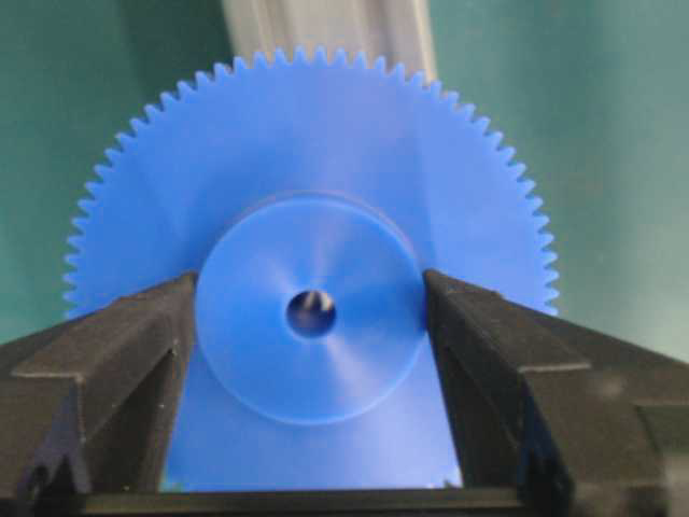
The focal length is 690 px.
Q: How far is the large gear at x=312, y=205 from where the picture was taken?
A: 14.6 cm
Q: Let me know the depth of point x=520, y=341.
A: 10.1 cm
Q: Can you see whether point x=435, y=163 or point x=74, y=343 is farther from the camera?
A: point x=435, y=163
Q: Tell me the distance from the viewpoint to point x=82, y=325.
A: 11.2 cm
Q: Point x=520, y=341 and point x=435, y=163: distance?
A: 6.4 cm
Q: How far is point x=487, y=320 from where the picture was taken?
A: 11.3 cm
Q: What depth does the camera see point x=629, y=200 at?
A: 23.6 cm
